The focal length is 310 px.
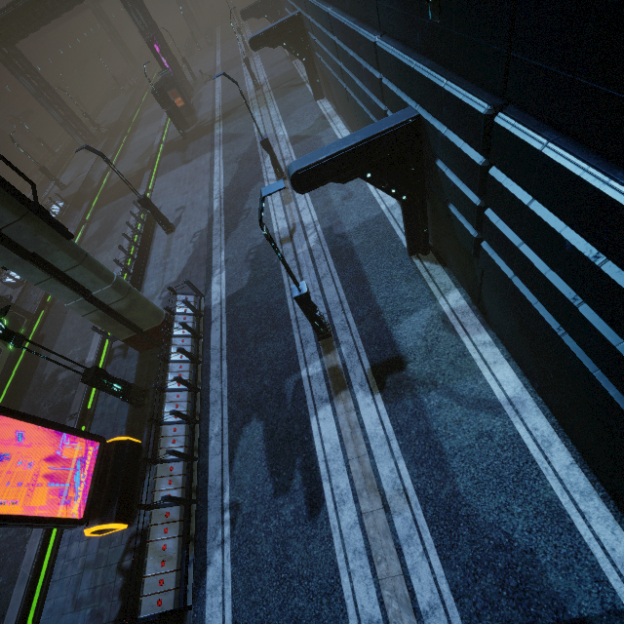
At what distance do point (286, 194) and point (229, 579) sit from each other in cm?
1610

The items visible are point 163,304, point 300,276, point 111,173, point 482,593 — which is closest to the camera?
point 482,593

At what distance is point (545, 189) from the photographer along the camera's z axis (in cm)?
454

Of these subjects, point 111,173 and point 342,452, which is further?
point 111,173

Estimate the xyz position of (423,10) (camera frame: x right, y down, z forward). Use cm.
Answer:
(225, -608, 628)

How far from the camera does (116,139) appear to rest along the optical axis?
1564 inches

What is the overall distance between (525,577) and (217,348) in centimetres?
1077

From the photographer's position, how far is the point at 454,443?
782cm

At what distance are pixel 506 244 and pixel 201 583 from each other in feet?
35.3

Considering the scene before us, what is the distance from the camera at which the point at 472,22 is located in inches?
199

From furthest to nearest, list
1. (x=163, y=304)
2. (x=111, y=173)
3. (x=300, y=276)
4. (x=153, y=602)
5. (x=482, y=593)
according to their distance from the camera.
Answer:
(x=111, y=173) → (x=163, y=304) → (x=300, y=276) → (x=153, y=602) → (x=482, y=593)

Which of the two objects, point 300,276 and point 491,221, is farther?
point 300,276

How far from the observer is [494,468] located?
7.26 m

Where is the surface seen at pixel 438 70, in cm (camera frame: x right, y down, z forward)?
(264, -504, 652)

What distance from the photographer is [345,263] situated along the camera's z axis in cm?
1262

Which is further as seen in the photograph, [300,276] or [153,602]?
[300,276]

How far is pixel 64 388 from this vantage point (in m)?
15.9

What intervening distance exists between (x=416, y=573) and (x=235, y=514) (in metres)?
4.78

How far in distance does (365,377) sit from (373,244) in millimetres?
5767

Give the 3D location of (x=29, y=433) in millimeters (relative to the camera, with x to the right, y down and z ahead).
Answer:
(-13528, 5818, 14953)

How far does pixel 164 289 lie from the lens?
16.0 metres

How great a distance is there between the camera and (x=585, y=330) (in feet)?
15.9

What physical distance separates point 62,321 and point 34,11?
100ft
